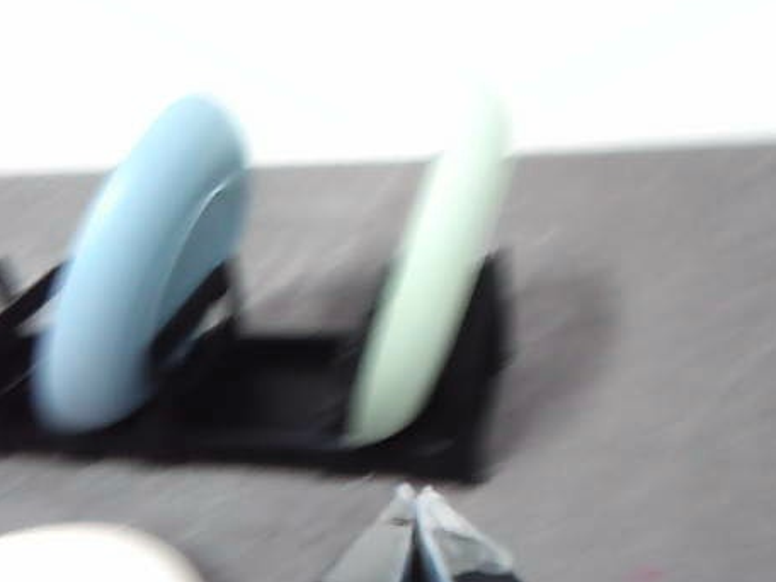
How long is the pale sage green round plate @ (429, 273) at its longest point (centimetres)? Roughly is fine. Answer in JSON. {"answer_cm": 17}
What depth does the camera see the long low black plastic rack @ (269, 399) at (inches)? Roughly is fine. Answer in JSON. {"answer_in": 19}
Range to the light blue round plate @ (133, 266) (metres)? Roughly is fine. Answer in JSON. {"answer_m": 0.35}
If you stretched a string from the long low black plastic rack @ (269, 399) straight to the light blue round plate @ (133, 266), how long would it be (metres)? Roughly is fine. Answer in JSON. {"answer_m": 0.15}
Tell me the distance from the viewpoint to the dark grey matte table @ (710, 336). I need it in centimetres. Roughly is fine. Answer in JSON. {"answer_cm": 48}
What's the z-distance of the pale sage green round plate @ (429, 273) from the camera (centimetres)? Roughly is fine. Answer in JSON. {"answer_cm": 31}
